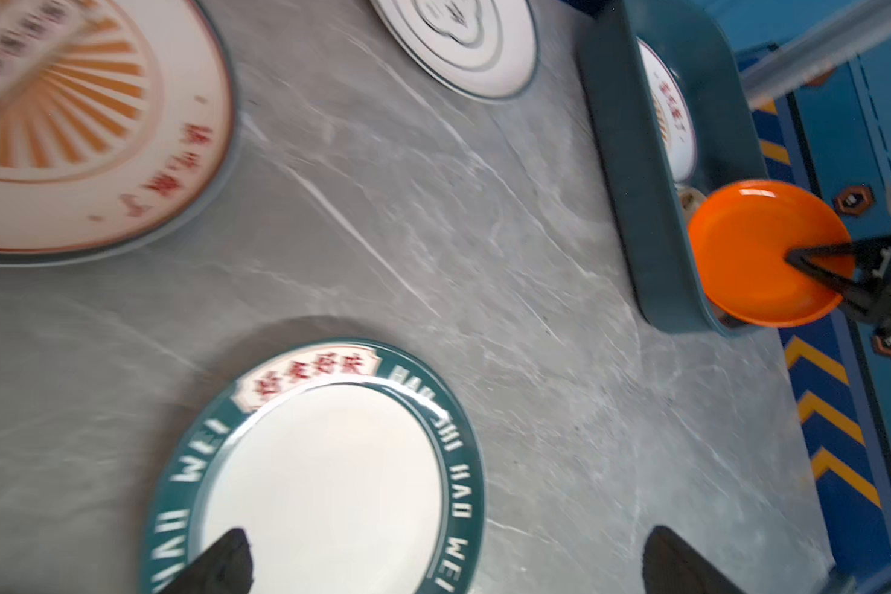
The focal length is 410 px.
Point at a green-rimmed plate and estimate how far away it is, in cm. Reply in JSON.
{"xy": [329, 456], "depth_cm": 23.0}
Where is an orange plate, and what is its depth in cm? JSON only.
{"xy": [760, 217], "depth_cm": 43.9}
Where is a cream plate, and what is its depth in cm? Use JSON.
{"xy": [671, 109], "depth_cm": 50.9}
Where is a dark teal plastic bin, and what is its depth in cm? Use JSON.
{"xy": [651, 14], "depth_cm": 44.7}
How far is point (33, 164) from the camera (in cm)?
18.4
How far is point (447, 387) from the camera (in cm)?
26.3
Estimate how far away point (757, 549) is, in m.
0.473
